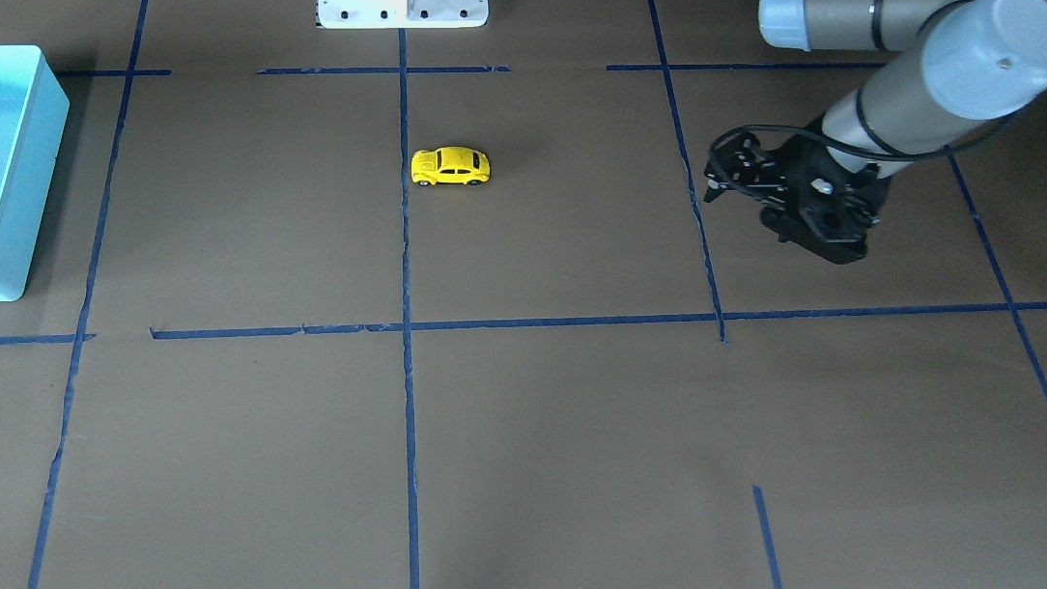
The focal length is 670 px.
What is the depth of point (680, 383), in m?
0.817
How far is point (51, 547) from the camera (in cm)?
72.1
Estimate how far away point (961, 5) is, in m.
0.481
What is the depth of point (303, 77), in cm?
97.7
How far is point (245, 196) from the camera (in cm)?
89.7
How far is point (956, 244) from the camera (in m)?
0.916
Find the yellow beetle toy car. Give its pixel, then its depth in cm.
(439, 165), 89.6 cm
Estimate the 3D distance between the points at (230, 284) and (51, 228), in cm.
25.1
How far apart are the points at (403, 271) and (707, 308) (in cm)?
39.6
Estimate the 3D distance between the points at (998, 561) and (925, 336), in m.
0.262
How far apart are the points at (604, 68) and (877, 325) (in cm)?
51.4
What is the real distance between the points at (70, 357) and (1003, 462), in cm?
112.1
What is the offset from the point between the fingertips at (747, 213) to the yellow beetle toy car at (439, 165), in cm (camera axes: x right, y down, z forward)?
-33.9, -7.3, 16.8
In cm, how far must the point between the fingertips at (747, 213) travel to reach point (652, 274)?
17.7
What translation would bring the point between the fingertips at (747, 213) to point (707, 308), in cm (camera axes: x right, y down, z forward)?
0.8, 11.6, 13.4
